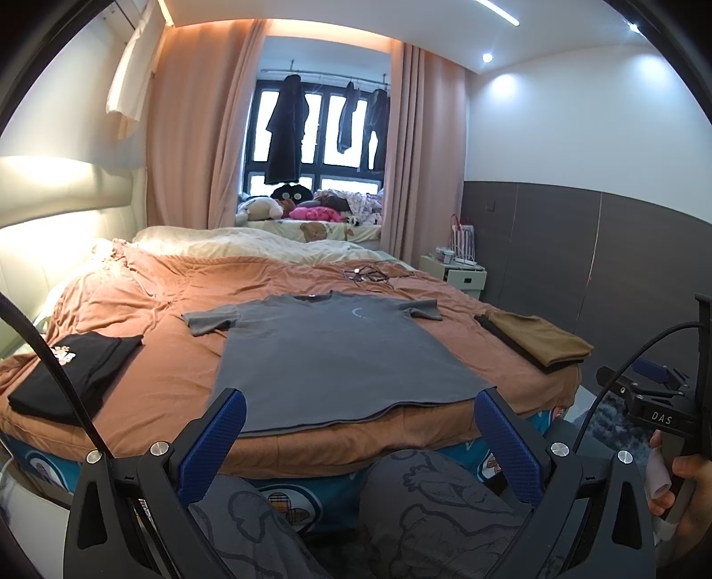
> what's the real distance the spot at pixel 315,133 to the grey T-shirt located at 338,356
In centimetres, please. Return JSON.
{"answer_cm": 262.5}
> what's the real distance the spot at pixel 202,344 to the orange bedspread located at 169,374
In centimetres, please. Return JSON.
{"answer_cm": 13.8}
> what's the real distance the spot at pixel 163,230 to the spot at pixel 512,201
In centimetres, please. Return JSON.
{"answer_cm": 226.1}
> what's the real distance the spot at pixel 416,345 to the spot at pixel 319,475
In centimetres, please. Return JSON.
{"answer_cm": 37.0}
